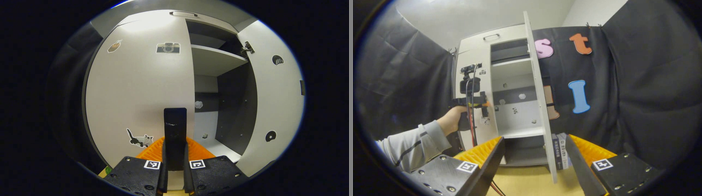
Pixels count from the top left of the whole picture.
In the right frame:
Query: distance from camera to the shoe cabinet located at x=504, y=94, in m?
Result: 0.904
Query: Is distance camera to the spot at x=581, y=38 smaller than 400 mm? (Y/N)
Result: N
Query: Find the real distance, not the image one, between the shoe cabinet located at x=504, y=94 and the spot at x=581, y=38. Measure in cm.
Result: 93.1
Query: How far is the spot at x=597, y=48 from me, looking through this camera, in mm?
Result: 844
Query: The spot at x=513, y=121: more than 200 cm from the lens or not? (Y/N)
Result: N
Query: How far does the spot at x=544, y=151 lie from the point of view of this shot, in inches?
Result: 28.9
